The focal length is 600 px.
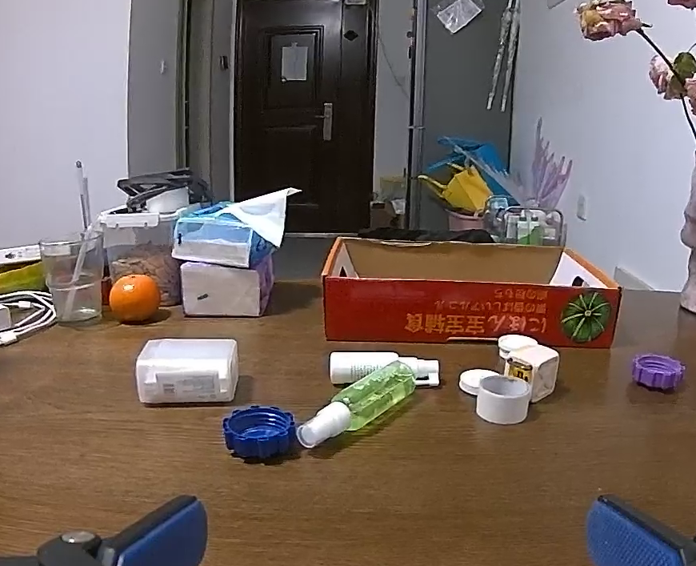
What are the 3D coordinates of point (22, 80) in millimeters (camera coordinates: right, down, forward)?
(-1722, -1106, 2709)

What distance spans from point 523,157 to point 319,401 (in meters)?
2.70

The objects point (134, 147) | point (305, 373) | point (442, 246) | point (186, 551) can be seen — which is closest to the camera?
point (186, 551)

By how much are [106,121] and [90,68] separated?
0.30m

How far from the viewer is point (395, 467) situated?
16.17 inches

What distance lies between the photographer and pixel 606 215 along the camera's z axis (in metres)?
1.86

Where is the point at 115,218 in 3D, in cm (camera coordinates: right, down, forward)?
(-30.5, -9.0, 74.4)

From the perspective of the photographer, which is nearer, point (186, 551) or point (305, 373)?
point (186, 551)

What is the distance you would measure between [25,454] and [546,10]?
280.3 centimetres

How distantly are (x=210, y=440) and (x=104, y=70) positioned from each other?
110.71 inches

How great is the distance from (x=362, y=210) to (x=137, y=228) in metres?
4.43

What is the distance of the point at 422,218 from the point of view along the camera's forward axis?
340.8cm

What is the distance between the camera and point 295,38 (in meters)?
4.75

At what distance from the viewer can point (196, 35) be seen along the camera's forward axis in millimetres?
4067

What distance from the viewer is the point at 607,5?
59.1cm

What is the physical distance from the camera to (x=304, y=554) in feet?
1.04

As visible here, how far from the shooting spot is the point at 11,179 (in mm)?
2835

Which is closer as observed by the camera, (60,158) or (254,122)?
(60,158)

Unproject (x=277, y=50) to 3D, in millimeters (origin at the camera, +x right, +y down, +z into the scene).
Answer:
(-617, -1970, 4780)

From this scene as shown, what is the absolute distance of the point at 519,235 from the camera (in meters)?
2.19

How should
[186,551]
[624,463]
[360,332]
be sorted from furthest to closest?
[360,332], [624,463], [186,551]

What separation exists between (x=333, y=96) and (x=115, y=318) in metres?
4.45

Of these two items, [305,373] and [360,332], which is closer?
[305,373]
